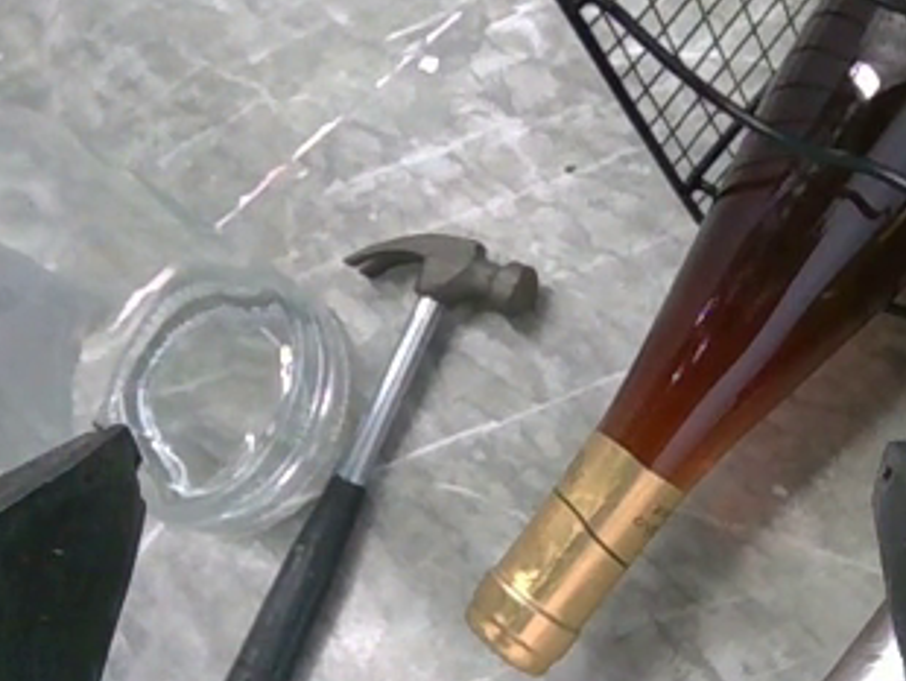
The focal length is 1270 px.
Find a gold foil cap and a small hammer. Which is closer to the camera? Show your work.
Gold foil cap: pixel (606, 507), depth ≈ 32.9 cm
Small hammer: pixel (460, 279), depth ≈ 41.1 cm
Compare the depths: 32.9 < 41.1
Closer to the camera: gold foil cap
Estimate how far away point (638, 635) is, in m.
0.369
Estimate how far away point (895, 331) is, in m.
0.372
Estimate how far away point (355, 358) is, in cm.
43.3
